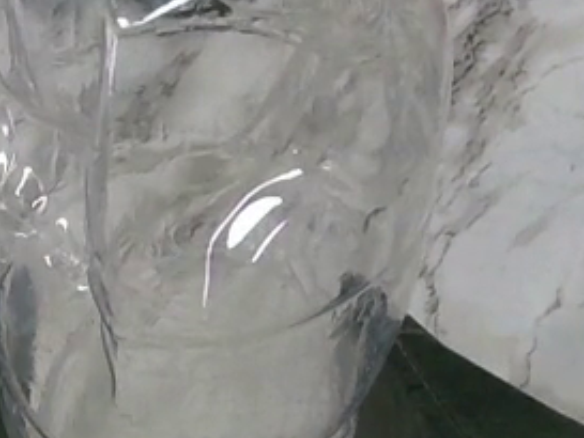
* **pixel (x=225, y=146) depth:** 2.9 inches.
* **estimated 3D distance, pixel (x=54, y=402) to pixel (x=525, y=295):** 10.6 inches.
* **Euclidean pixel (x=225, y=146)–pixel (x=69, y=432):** 1.6 inches.
